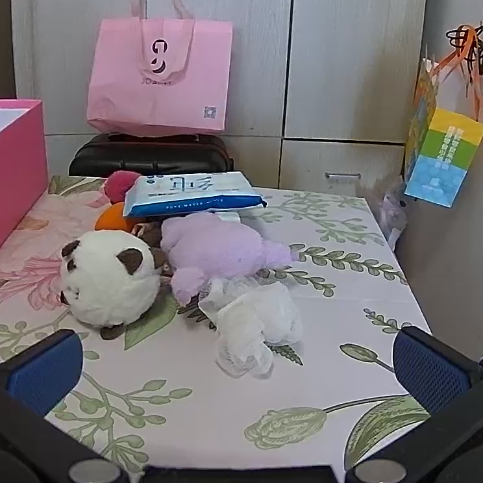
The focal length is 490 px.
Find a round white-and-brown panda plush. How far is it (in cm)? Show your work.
Position in the image: (111, 278)
Opposite edges: (61, 279), (160, 279)
Size in pixels = 160 - 61 = 99 px
Actual size ≈ 7.2 cm
Distance = focal length * actual size / size in pixels = 490 * 7.2 / 99 = 35.6 cm
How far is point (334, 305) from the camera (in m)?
0.403
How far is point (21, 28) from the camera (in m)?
1.065
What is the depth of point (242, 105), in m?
1.193
